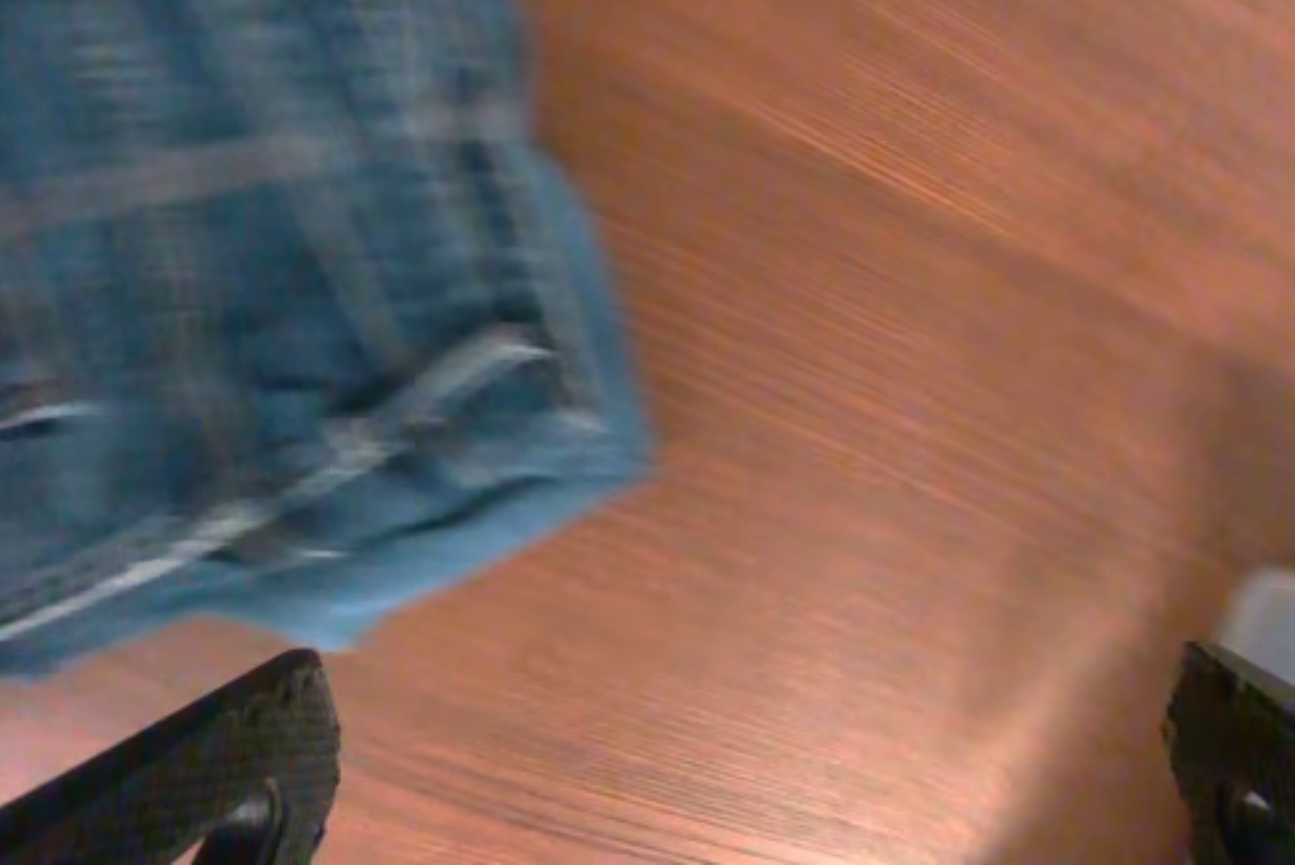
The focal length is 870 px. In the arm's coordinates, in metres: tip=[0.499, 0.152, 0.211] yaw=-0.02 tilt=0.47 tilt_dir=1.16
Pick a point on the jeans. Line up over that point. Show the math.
Jeans: at (272, 389)
Spot straight below the gripper: (642, 466)
Error right in the picture ≈ -0.104 m
Error up in the picture ≈ 0.027 m
Picture right, in the arm's axes = (cos(yaw), sin(yaw)) = (cos(-0.02), sin(-0.02)) = (1.000, -0.020)
Picture up, in the arm's axes = (-sin(yaw), cos(yaw)) = (0.020, 1.000)
Move = error right * picture right + error up * picture up = -0.104 * (1.000, -0.020) + 0.027 * (0.020, 1.000) = (-0.103, 0.029) m
Target = tip + move = (0.499, 0.152) + (-0.103, 0.029) = (0.396, 0.181) m
Distance to move = sqrt((-0.103)^2 + 0.029^2) = 0.107 m
Lined up to begin with (within 0.02 m)? 0.107 >= 0.02, so no
